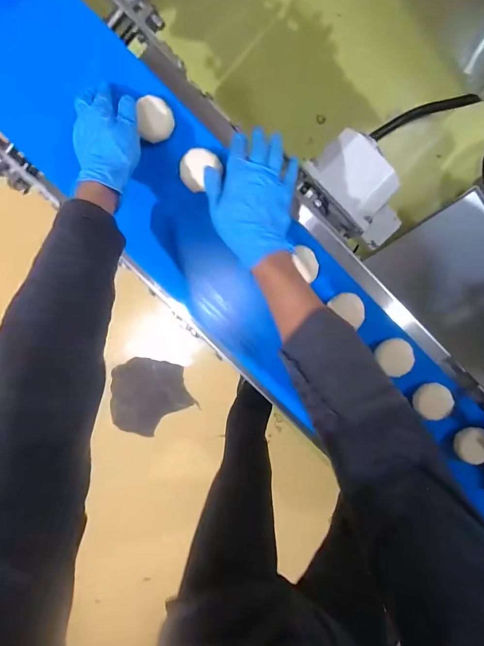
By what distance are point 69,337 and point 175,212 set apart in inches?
10.68

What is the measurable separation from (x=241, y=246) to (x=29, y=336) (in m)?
0.216

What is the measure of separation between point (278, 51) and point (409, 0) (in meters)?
0.366

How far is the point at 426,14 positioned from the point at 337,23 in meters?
0.237

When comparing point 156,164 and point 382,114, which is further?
point 382,114

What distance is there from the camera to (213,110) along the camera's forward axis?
0.514 meters

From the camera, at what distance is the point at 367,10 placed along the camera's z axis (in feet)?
3.296

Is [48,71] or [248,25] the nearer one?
[48,71]

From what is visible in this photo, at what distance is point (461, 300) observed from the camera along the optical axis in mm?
982

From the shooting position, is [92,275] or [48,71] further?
[48,71]

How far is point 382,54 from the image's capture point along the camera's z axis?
1.050 meters

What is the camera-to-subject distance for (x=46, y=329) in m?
0.292

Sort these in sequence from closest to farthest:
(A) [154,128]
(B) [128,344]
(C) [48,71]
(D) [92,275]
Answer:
(D) [92,275], (A) [154,128], (C) [48,71], (B) [128,344]

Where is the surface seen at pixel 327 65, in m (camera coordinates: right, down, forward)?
(0.253, -0.754, 1.066)

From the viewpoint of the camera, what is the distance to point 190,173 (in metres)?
0.472

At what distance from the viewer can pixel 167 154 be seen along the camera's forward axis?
1.613 ft

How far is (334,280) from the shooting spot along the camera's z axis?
515mm

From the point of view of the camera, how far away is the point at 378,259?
3.490ft

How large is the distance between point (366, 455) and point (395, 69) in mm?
1203

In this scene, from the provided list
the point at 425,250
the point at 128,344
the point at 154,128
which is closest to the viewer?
the point at 154,128

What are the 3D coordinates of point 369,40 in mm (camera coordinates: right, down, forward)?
(367, -807, 1037)

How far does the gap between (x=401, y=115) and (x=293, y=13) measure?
0.420m

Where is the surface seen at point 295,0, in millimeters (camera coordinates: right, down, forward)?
(152, -908, 1033)
